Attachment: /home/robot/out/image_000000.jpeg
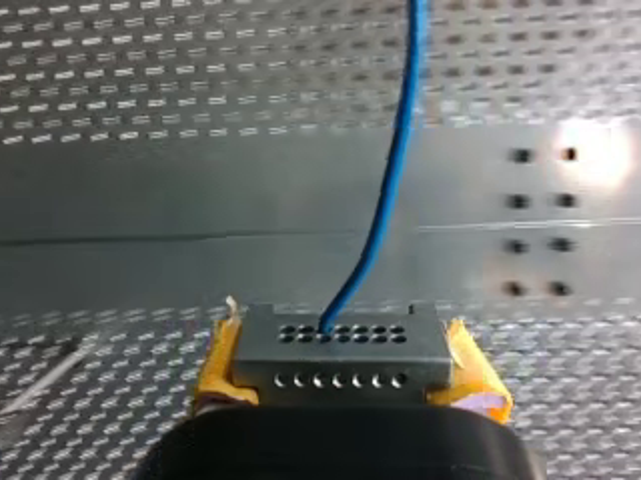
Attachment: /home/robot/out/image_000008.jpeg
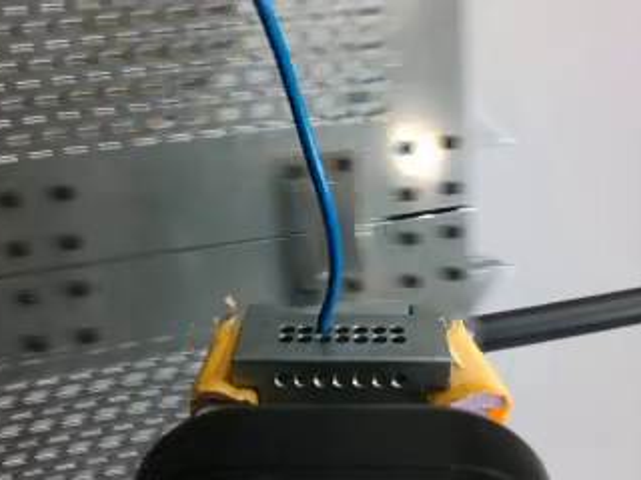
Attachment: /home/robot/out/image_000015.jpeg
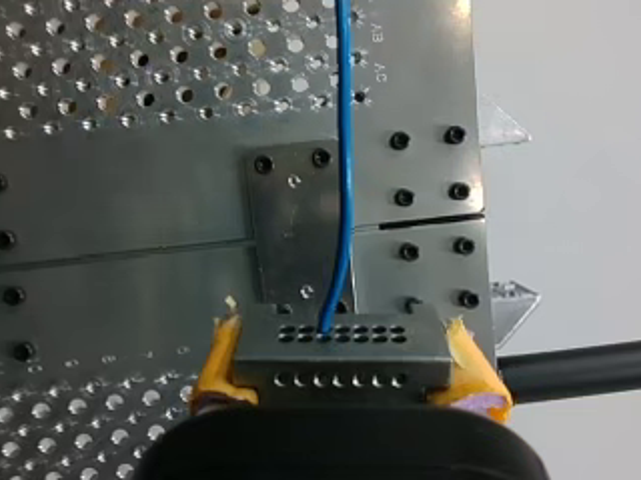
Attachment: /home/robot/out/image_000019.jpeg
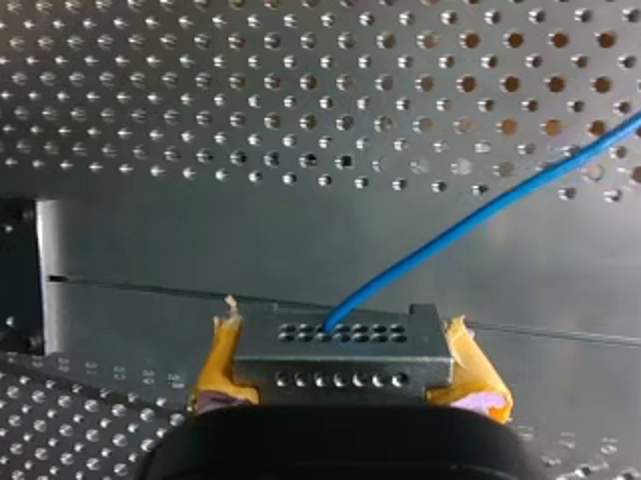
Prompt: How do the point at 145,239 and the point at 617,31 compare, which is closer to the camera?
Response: the point at 617,31

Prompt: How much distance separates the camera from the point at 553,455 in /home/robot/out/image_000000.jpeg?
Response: 432 mm

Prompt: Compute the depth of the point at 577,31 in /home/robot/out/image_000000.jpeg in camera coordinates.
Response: 379 mm

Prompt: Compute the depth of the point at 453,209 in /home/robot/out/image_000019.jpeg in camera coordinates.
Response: 302 mm

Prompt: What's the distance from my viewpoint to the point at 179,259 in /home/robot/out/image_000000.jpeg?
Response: 420 mm

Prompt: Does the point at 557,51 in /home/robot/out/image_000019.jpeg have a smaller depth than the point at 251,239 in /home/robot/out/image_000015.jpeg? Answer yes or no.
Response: yes

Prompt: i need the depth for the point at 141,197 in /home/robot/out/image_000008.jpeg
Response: 374 mm

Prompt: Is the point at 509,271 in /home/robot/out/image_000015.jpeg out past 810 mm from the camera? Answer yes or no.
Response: no

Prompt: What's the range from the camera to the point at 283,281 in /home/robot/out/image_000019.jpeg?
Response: 334 mm

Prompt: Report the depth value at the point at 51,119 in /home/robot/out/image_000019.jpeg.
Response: 362 mm

